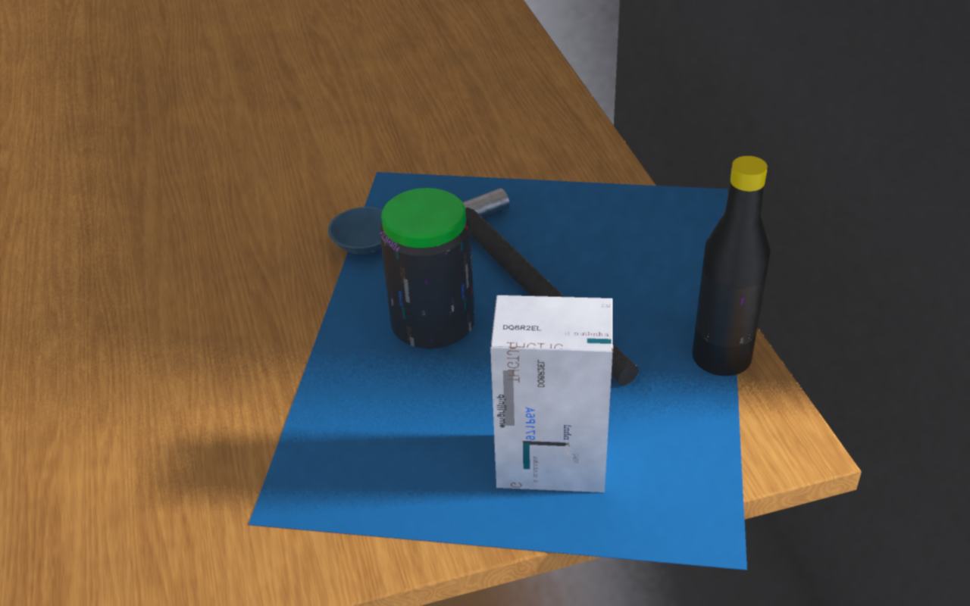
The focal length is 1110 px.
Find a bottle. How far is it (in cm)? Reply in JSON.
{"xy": [733, 276], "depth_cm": 102.1}
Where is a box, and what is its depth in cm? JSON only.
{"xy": [552, 392], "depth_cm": 91.9}
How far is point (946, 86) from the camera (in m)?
1.246
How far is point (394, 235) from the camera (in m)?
1.062
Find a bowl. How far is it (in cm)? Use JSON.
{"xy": [357, 229], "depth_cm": 129.9}
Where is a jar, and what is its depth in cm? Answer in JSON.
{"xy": [428, 267], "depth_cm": 107.1}
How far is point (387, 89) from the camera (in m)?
1.551
